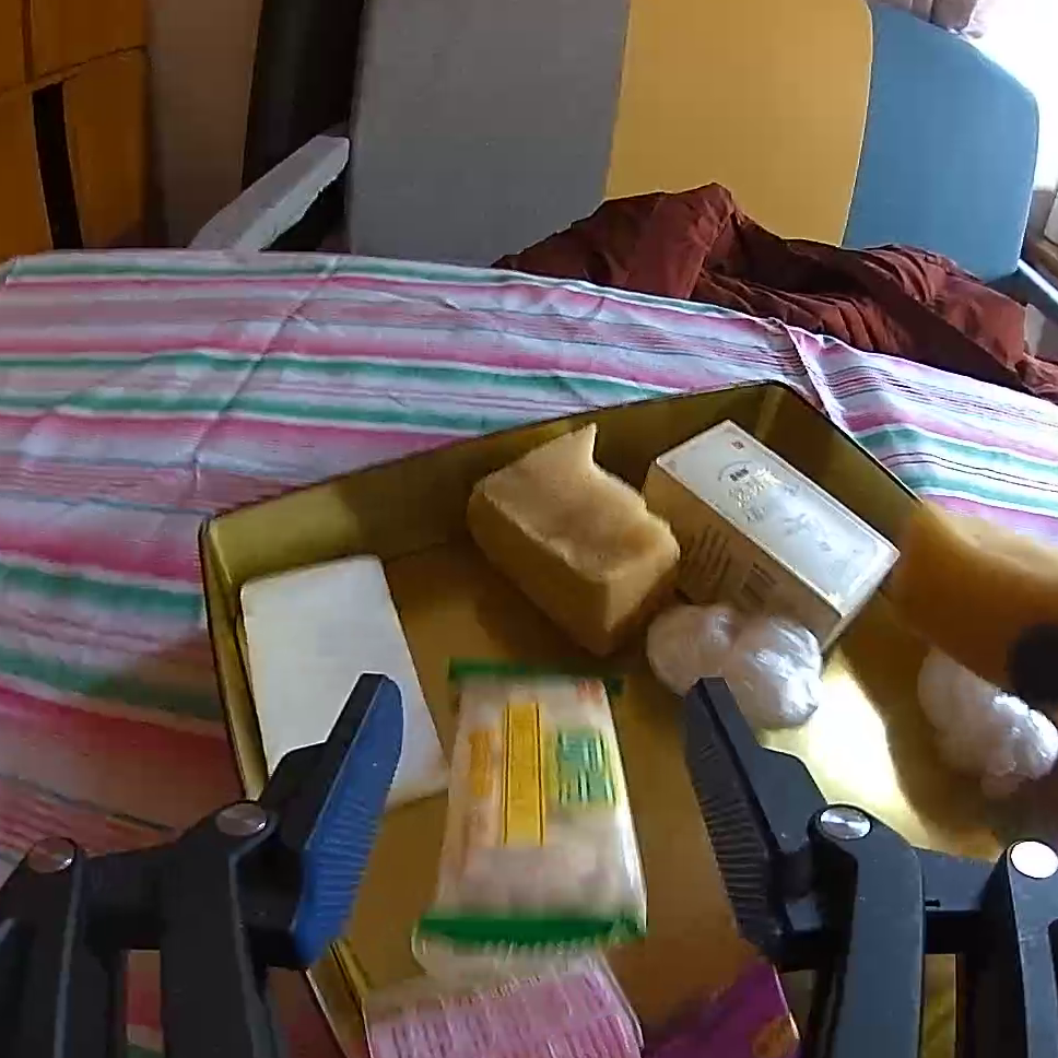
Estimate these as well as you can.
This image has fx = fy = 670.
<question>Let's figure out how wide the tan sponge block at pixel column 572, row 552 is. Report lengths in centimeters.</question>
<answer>Roughly 5.8 centimeters.</answer>
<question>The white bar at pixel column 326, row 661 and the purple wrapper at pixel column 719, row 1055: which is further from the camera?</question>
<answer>It's the white bar.</answer>
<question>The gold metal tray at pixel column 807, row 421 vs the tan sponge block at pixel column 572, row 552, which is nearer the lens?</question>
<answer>The tan sponge block is nearer the lens.</answer>
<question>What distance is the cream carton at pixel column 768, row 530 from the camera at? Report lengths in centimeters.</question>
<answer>23.9 centimeters, roughly.</answer>
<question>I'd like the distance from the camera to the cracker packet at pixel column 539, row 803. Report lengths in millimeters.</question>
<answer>168 millimeters from the camera.</answer>
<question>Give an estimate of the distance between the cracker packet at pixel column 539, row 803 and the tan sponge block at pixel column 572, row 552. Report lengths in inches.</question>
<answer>Best guess: 3.6 inches.</answer>
